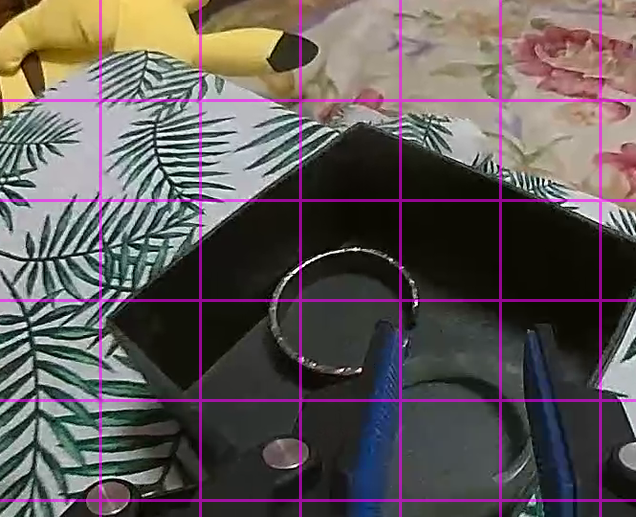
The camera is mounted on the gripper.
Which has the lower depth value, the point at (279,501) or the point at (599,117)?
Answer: point at (279,501)
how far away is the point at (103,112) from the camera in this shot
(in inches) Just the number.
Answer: 14.9
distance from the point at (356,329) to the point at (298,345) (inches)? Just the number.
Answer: 0.9
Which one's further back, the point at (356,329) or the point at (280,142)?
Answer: point at (280,142)
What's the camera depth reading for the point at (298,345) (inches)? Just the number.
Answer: 8.8
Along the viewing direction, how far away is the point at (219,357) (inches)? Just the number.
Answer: 8.9
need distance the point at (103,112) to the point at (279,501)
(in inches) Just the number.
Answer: 14.1
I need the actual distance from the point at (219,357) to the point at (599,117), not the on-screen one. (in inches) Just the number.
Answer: 30.2
